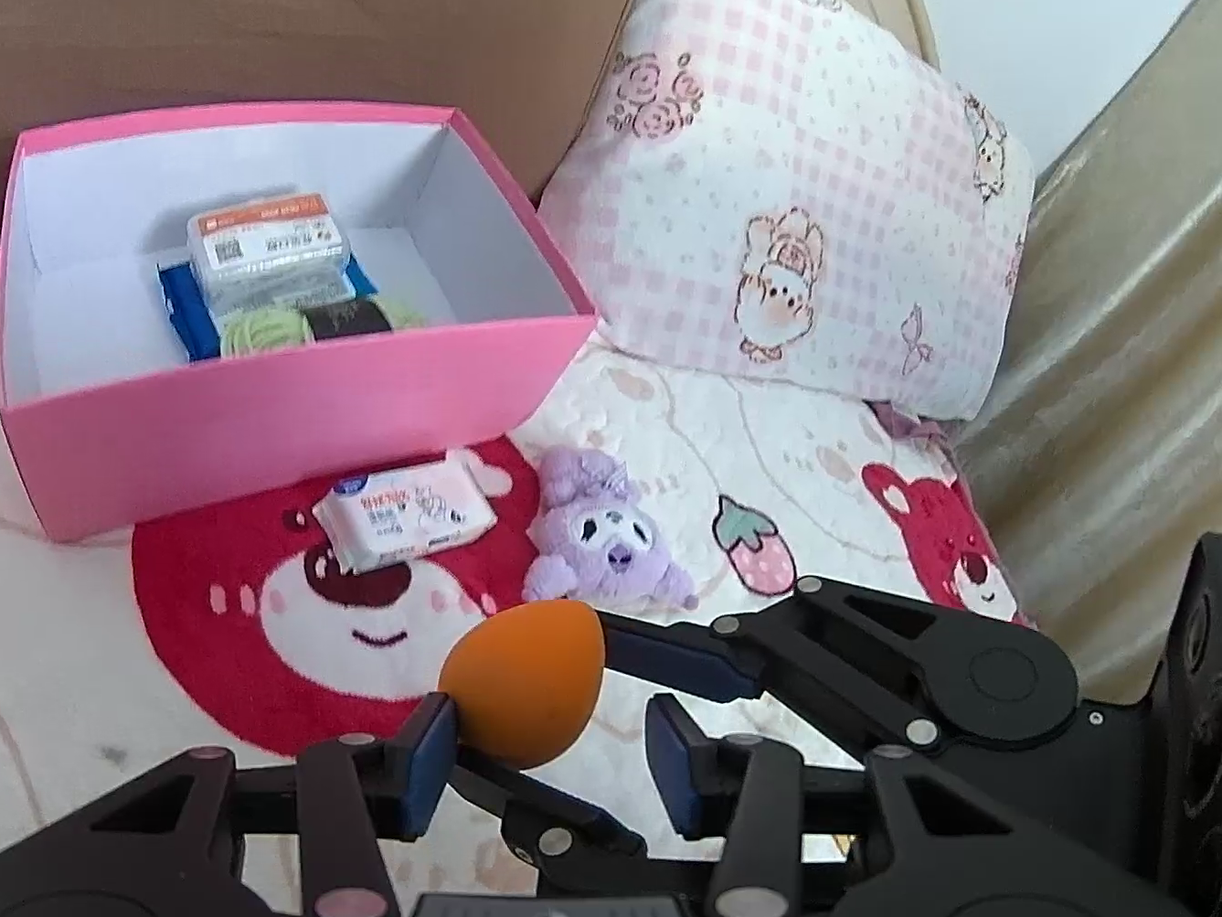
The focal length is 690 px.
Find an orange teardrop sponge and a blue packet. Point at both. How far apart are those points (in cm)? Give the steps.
Orange teardrop sponge: at (523, 685), depth ~ 16.6 cm
Blue packet: at (178, 314), depth ~ 33.1 cm
Difference in the image plane ~ 26.2 cm
Depth difference = 33.1 - 16.6 = 16.5 cm
Straight-line distance = sqrt(difference in the image plane**2 + depth difference**2) = sqrt(26.2**2 + 16.5**2) = 31.0 cm
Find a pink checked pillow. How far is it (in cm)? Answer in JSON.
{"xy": [795, 213], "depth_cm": 49.1}
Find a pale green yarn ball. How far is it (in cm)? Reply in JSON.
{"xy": [260, 331], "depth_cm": 28.8}
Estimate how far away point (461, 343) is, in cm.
29.6
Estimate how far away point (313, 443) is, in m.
0.311
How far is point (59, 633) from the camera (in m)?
0.248
